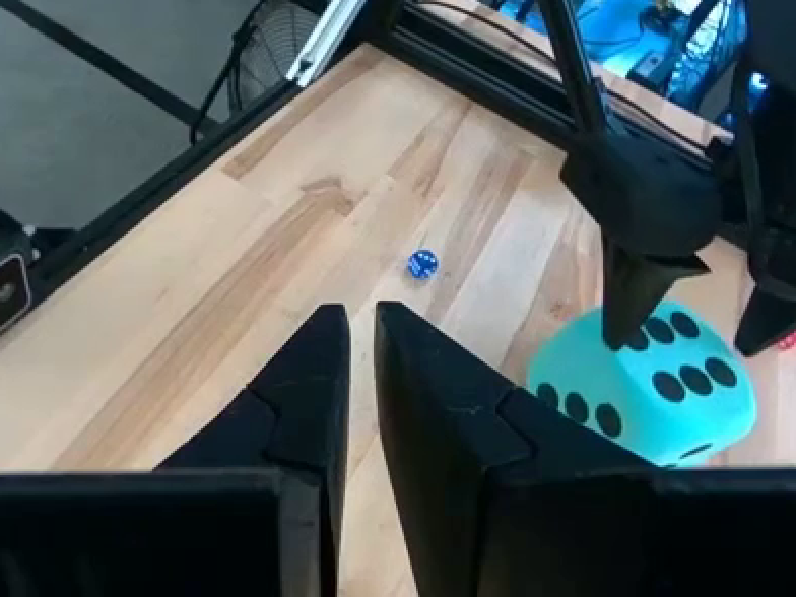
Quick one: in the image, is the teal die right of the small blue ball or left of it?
Right

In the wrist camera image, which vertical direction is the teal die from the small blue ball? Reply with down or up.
Down

